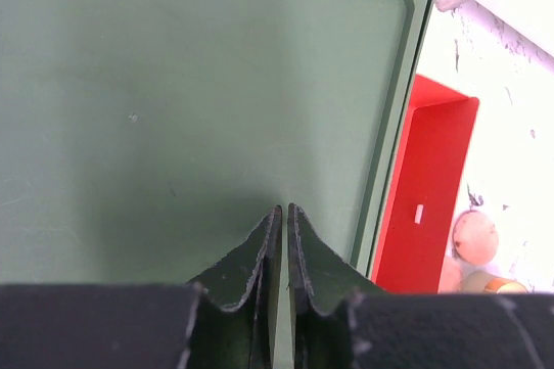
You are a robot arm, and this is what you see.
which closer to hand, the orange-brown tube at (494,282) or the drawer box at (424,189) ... the drawer box
